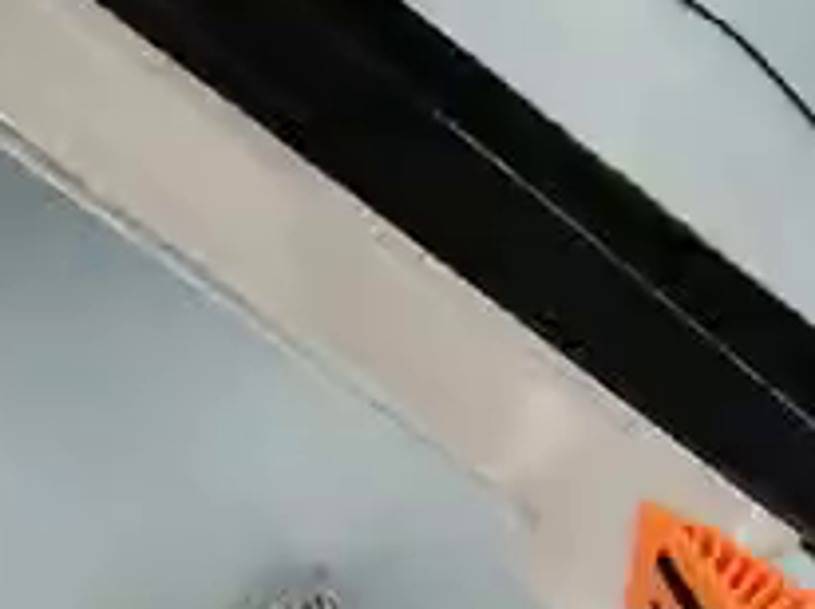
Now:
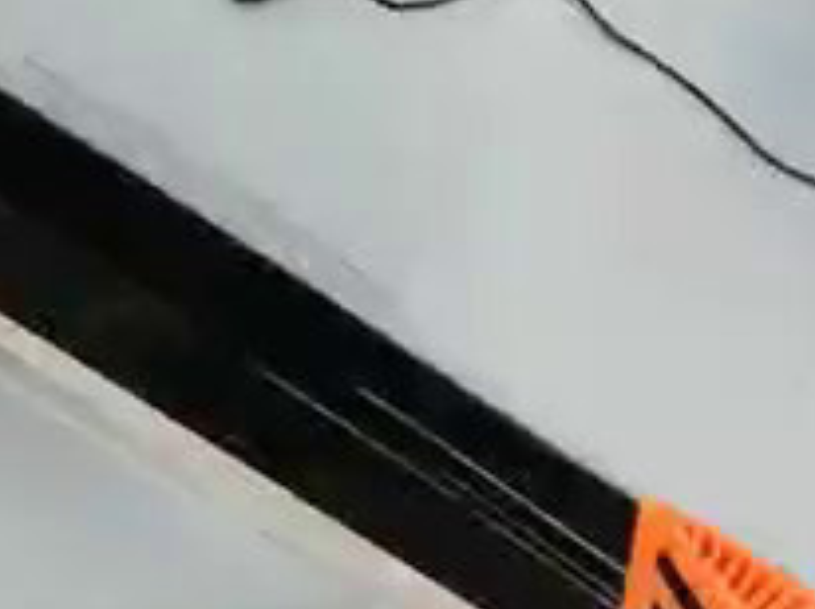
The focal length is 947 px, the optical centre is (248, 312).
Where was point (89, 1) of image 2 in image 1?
out of view
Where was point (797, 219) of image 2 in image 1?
out of view
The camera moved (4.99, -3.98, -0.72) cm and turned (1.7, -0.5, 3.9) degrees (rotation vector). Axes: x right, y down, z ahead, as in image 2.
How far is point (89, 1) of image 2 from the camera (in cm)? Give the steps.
In image 1: out of view, so can't triangulate
Estimated depth ≈ 97.4 cm
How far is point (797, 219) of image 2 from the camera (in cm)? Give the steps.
In image 1: out of view, so can't triangulate
Estimated depth ≈ 101.9 cm
